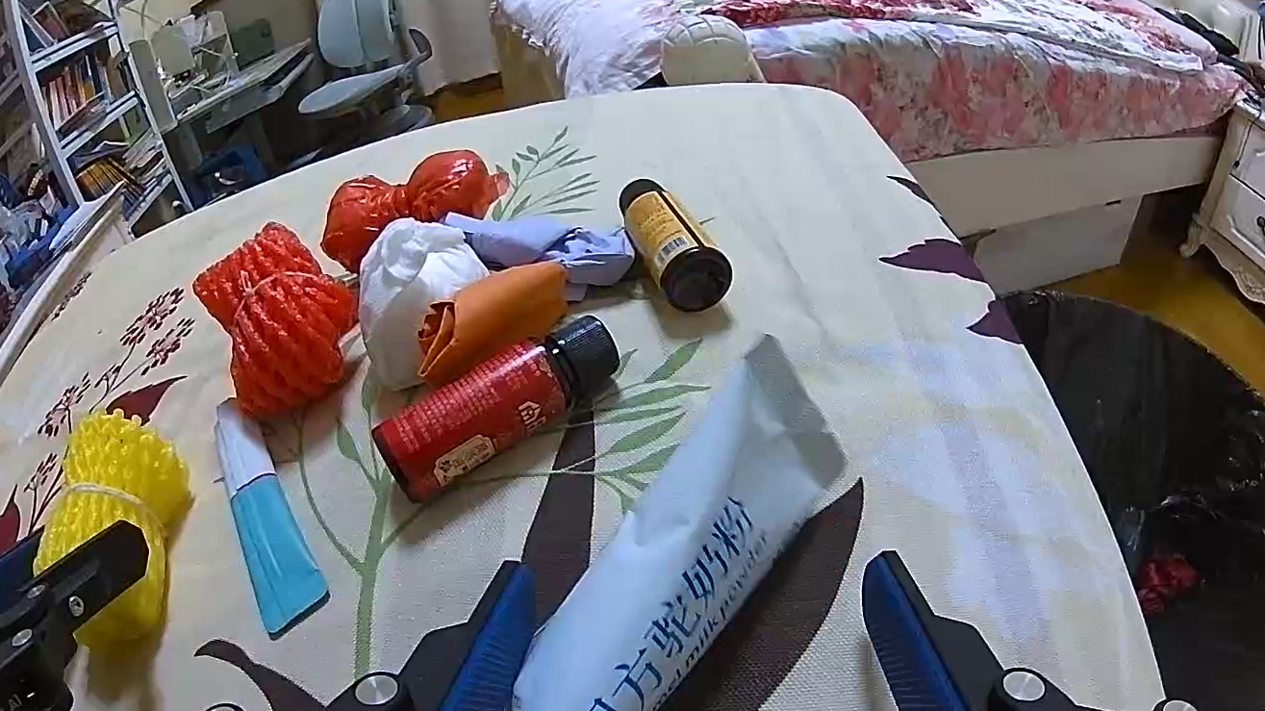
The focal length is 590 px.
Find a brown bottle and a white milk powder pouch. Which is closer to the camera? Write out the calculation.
Brown bottle: at (676, 247), depth ~ 17.7 cm
White milk powder pouch: at (681, 555), depth ~ 10.8 cm
Comparison: 10.8 < 17.7
Answer: white milk powder pouch
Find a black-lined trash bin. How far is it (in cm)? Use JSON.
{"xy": [1201, 488], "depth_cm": 27.8}
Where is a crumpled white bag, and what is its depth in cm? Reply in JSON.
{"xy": [417, 295], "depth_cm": 15.7}
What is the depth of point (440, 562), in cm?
13.7
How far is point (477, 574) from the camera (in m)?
0.134
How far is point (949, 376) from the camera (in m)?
0.174
